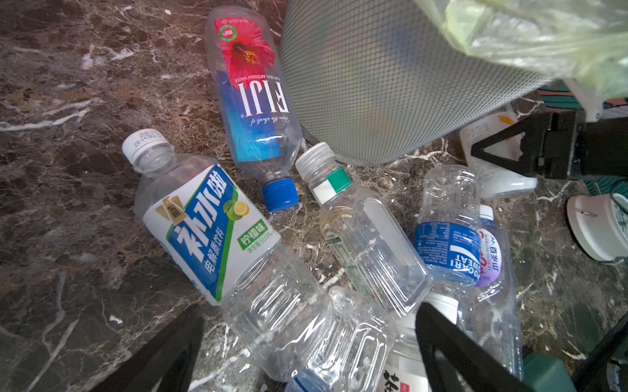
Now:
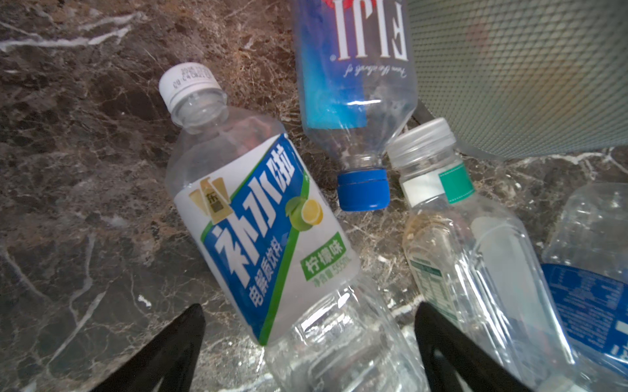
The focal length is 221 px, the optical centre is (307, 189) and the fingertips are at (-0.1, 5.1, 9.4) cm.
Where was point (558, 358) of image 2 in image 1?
[422, 280]
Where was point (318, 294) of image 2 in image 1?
[252, 258]
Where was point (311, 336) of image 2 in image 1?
[252, 287]
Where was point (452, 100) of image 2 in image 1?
[330, 130]
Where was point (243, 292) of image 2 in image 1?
[200, 265]
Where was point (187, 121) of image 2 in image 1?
[146, 168]
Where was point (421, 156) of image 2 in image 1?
[315, 166]
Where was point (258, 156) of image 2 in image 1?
[200, 179]
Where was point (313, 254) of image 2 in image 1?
[245, 233]
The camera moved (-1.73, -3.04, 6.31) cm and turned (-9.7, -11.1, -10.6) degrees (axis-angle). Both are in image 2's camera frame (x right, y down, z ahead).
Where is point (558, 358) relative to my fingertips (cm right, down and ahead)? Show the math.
In image 1: (422, 280)
Lens distortion: small
With the camera's turn undone = (422, 280) rotated by (9.7, 11.1, 10.6) degrees = (455, 271)
Parallax in x = 455 - 558 = -103 px
Pixels from centre = 455 - 307 = 148 px
Depth = (focal length * move right - pixels from centre * move ahead) / parallax = (221 * (-1.73) - 148 * 6.31) / (-103) = (-382.33 - 933.88) / (-103) = -1316.21 / (-103) = 12.8 cm
Right of the camera ~ 14.6 cm
Down from the camera ~ 9.2 cm
Offset = (right, down, depth) - fingertips = (14.6, 9.2, 12.8) - (-0.1, 5.1, 9.4) = (14.7, 4.1, 3.4) cm
Between the fingers? no
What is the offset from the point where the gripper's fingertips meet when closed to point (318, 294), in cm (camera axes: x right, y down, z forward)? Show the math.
In image 1: (252, 258)
Lens distortion: small
With the camera's turn undone = (252, 258) rotated by (9.7, 11.1, 10.6) degrees = (289, 211)
Parallax in y = 211 - 294 = -83 px
Pixels from centre = 211 - 189 = 22 px
Depth = (focal length * move down - pixels from centre * move ahead) / parallax = (221 * (-3.04) - 22 * 6.31) / (-83) = (-671.84 - 138.82) / (-83) = -810.66 / (-83) = 9.8 cm
Right of the camera ~ 0.5 cm
Down from the camera ~ 4.4 cm
Offset = (right, down, depth) - fingertips = (0.5, 4.4, 9.8) - (-0.1, 5.1, 9.4) = (0.6, -0.7, 0.4) cm
Between the fingers? maybe
